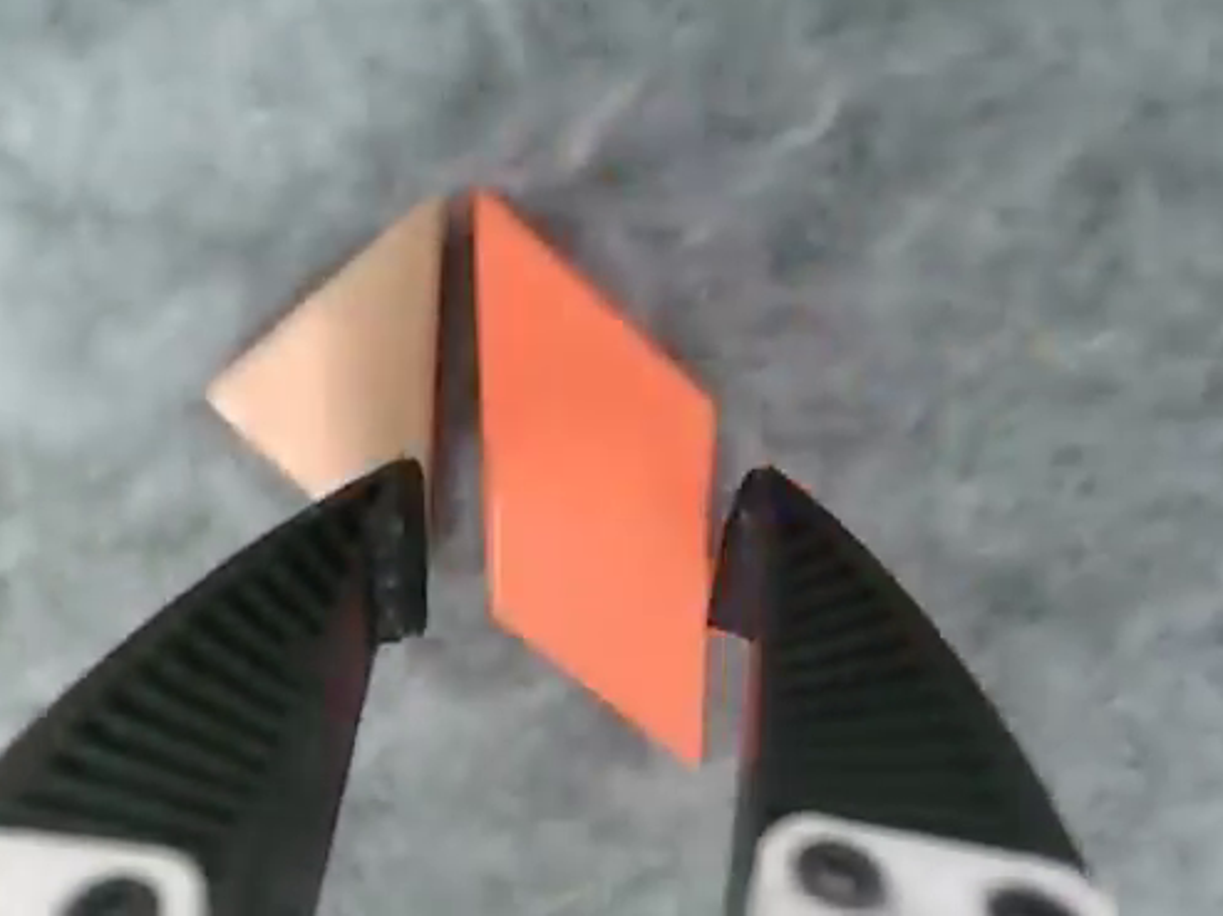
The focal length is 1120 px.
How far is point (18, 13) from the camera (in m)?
0.116
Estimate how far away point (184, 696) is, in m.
0.090
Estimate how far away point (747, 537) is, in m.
0.113
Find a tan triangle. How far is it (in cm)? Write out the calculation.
Pixel: (338, 373)
Edges: (316, 291), (435, 425)
Size in pixels = √((435 - 316)² + (425 - 291)²) = 179 px
Actual size ≈ 2.0 cm
Depth = focal length · actual size / size in pixels = 1120 · 2.0 / 179 = 12.5 cm
